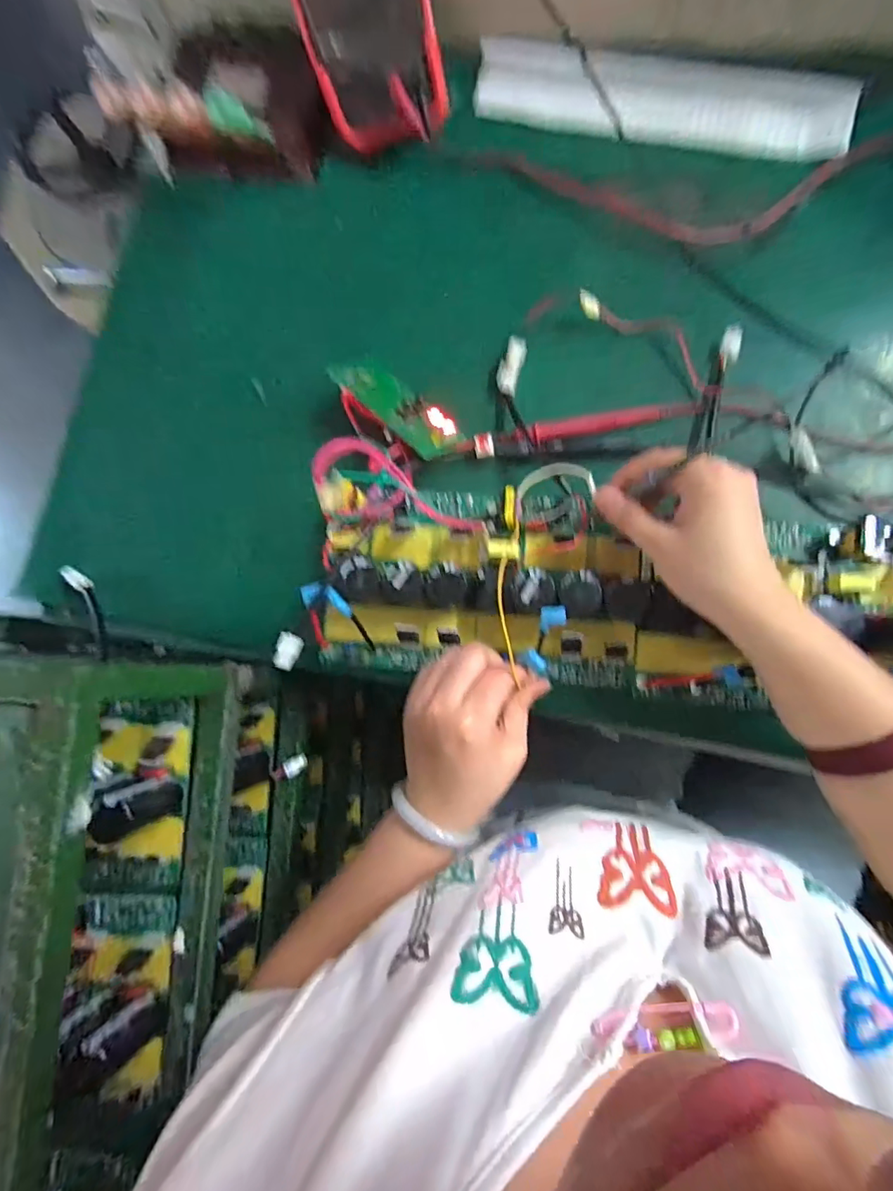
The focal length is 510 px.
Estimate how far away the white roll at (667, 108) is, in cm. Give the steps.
Endpoints: (476, 79), (854, 123)
Physical size ≈ 31.5 cm
Size in the image = √((854 − 476)² + (123 − 79)²) = 381 px
Depth = focal length × physical size ÷ size in the image = 510 × 31.5 ÷ 381 = 42.2 cm
